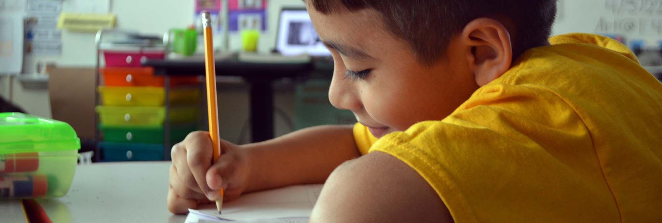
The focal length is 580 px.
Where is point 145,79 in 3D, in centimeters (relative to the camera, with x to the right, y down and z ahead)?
(-91, -16, 285)

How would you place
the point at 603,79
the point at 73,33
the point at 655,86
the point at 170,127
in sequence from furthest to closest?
the point at 73,33, the point at 170,127, the point at 655,86, the point at 603,79

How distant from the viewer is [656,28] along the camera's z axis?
2.92m

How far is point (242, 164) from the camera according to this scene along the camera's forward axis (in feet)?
2.13

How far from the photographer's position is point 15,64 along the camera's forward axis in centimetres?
342

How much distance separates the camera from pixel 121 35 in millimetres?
3180

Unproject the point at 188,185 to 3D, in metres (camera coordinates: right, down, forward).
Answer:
(-0.14, 0.07, 0.56)

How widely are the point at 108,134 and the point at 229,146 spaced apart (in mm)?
2430

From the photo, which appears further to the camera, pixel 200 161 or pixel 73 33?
pixel 73 33

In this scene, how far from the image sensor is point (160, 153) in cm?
282

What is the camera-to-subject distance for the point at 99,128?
2.91 meters

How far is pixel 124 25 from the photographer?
11.0 ft

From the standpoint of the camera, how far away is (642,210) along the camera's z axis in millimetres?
365

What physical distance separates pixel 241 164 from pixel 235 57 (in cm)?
206

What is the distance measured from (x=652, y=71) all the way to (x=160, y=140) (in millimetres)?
2324

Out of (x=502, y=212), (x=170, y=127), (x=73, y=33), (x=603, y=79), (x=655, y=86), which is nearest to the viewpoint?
(x=502, y=212)

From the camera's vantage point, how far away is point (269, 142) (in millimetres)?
731

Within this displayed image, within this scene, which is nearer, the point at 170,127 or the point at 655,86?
the point at 655,86

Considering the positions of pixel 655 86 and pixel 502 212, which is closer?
pixel 502 212

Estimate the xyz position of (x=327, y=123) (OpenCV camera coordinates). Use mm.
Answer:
(-20, 63, 2996)

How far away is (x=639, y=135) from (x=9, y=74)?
3.70 meters

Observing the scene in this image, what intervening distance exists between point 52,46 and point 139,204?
3.25 metres

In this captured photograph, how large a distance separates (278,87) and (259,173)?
2.67m
